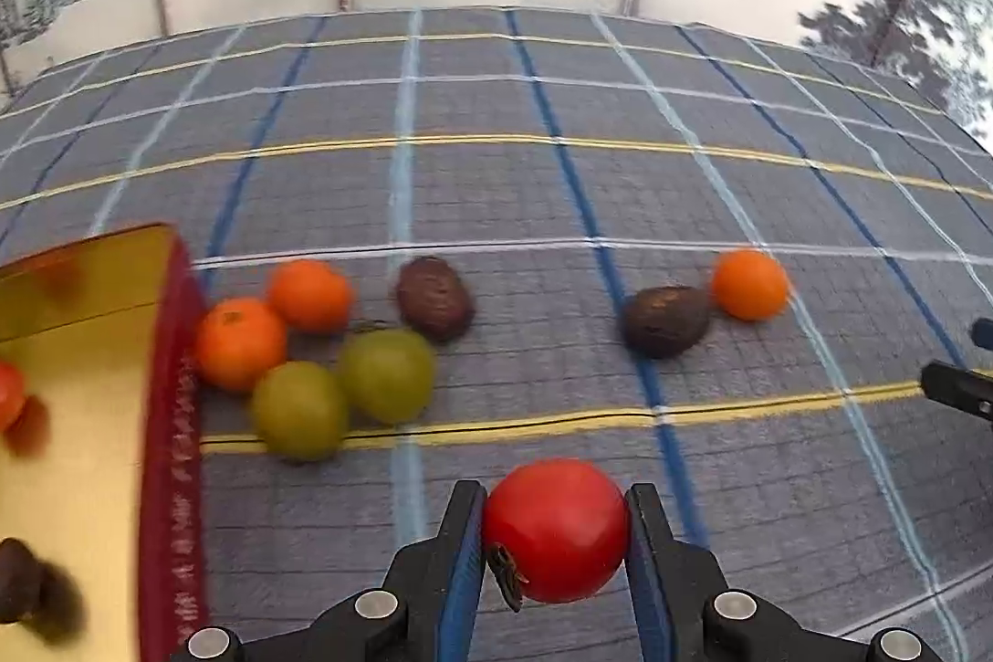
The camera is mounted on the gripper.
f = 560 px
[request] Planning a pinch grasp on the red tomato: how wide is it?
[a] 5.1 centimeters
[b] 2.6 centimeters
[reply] [b]
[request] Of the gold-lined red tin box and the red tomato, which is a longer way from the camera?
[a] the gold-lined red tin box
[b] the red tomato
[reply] [a]
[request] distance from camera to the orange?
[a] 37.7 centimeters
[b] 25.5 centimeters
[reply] [b]
